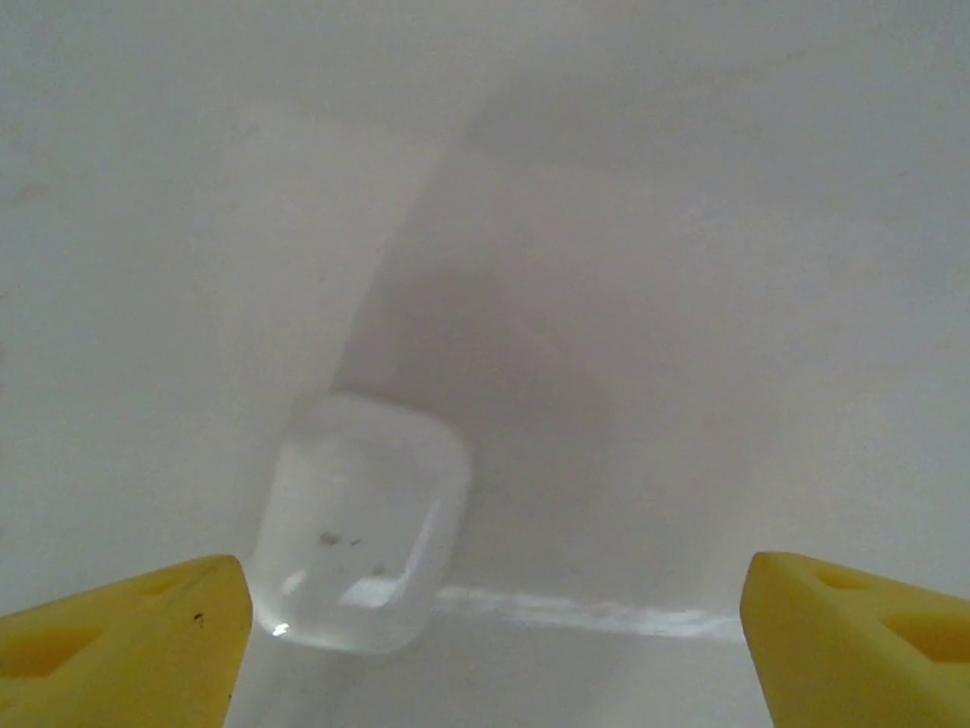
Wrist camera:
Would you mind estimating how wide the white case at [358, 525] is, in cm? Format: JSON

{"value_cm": 4.4}

